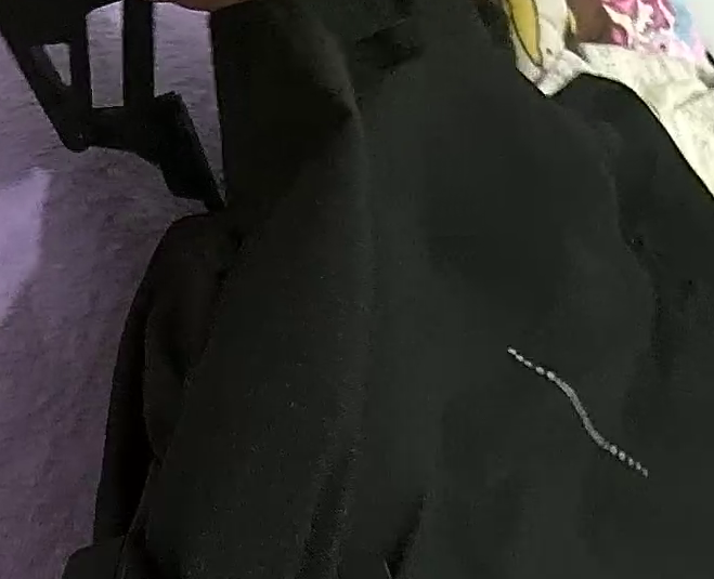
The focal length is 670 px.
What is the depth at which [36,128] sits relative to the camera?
19.9 cm

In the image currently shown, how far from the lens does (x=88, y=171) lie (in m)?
0.205

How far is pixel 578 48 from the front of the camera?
0.682m

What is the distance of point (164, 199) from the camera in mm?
216

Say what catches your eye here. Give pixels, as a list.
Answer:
- patterned cloth [667, 70]
- black garment [461, 311]
